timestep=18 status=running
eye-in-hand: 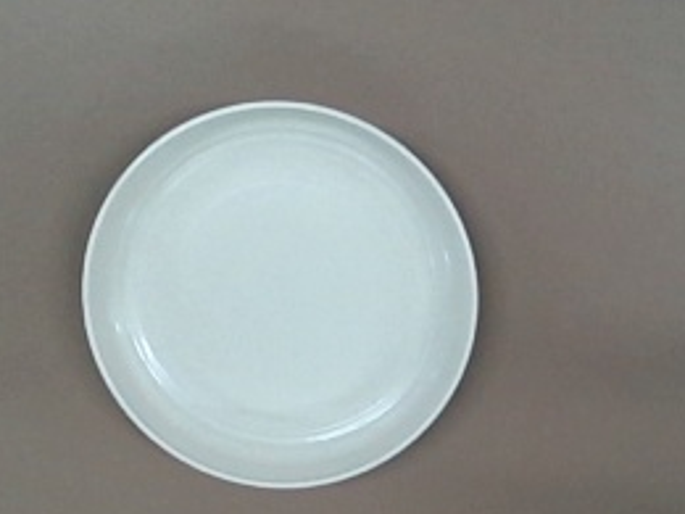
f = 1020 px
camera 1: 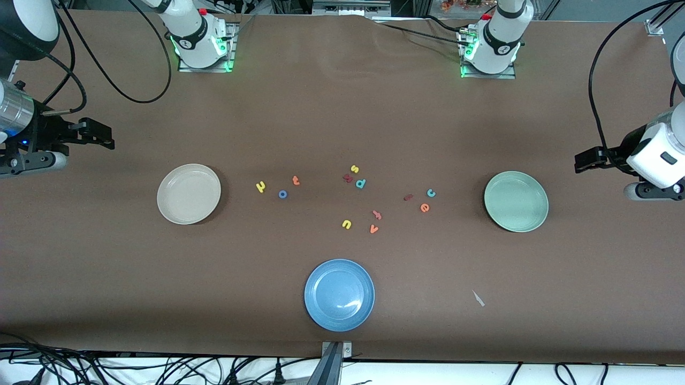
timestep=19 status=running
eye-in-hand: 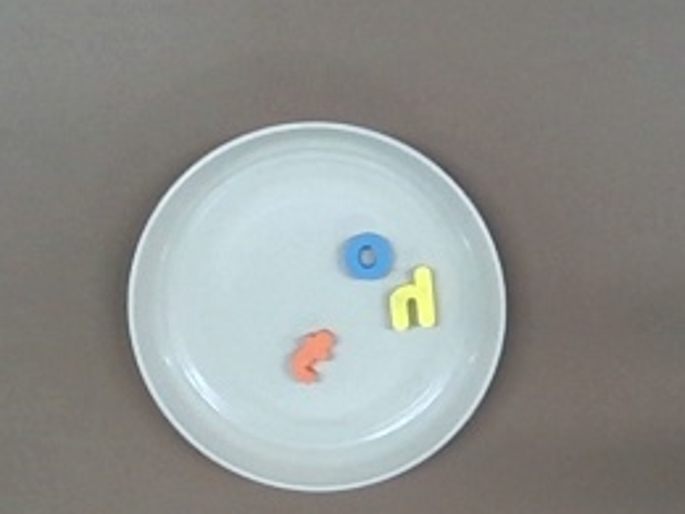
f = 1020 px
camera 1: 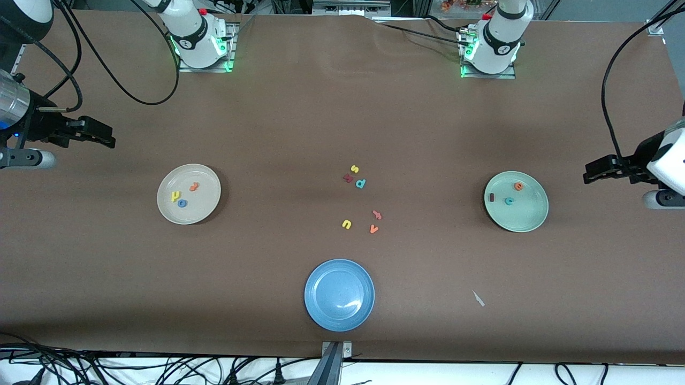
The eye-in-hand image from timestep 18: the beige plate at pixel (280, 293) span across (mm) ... 200
